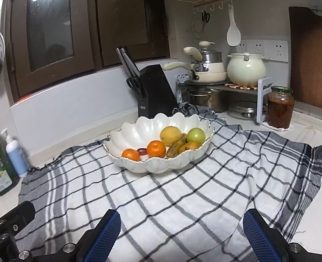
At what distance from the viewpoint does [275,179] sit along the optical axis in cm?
31.2

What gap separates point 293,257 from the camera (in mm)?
46

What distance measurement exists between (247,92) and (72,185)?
62.0 cm

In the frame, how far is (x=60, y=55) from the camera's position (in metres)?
0.581

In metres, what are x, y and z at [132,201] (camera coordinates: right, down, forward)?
(-0.057, 0.136, 0.328)

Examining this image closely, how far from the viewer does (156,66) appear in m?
0.664

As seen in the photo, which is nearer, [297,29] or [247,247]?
[247,247]

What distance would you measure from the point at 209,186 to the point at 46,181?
467 mm

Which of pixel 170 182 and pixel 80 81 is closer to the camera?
pixel 170 182

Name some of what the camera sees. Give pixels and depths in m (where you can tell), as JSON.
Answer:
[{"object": "green apple", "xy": [196, 135], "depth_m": 0.435}, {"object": "white scalloped bowl", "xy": [133, 136], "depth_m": 0.549}, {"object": "checked cloth", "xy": [179, 208], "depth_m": 0.291}, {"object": "brownish banana", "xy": [176, 149]}, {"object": "yellow fruit", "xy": [170, 135], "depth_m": 0.479}]

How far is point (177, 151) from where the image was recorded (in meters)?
0.429

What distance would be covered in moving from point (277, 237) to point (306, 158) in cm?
43.2

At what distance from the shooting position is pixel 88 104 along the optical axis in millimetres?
668

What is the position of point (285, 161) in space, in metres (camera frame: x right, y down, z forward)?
(0.301, 0.065, 0.354)

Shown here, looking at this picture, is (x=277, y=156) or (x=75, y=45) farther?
(x=75, y=45)

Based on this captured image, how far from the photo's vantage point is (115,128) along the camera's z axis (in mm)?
743

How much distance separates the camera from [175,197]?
1.054 feet

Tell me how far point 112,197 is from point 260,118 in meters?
0.531
